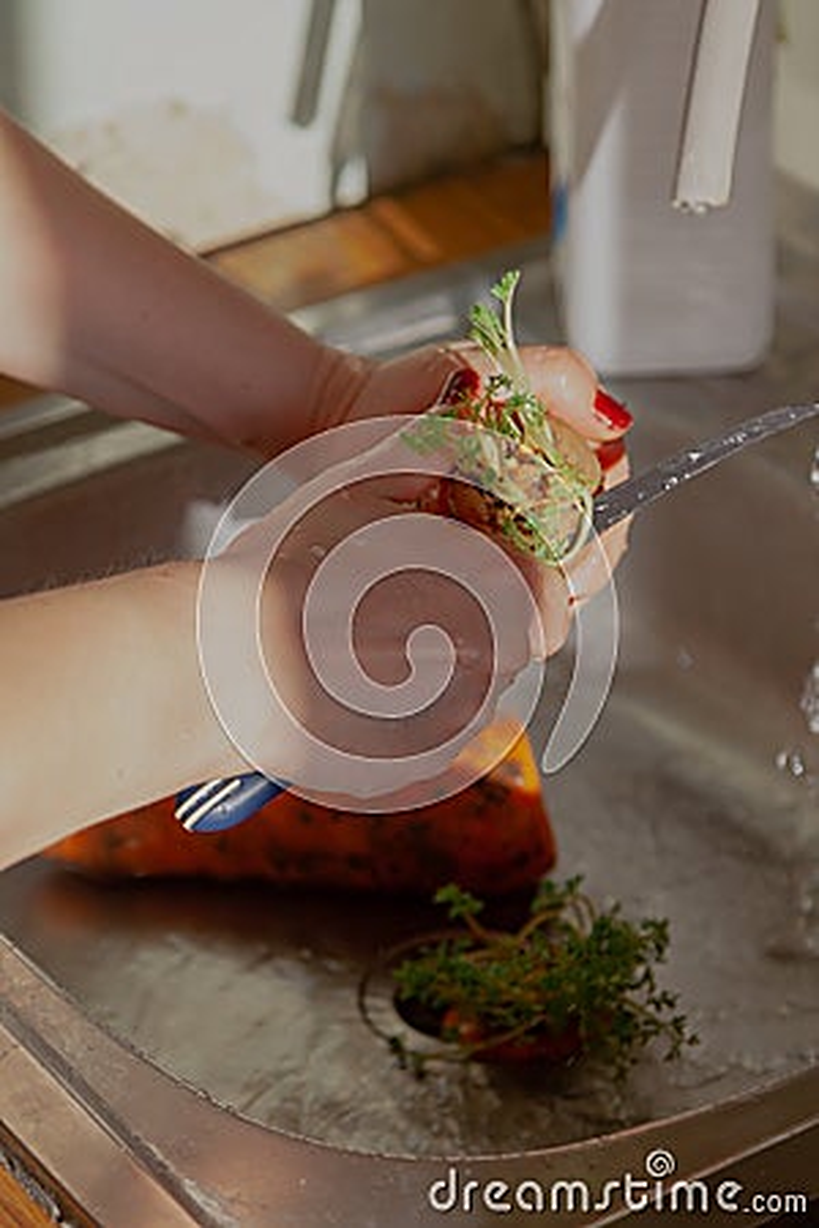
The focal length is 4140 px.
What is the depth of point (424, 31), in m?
1.887
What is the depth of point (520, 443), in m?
1.370
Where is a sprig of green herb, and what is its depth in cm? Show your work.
Pixel: (544, 981)
Endpoints: (391, 975), (675, 997)
Span in pixels = sqrt((675 - 391)^2 + (997 - 975)^2) = 285 px
Physical span ≈ 10.5 cm
Distance = focal length * physical span / span in pixels = 4140 * 10.5 / 285 = 152.5 cm
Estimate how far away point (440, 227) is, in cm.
188.3
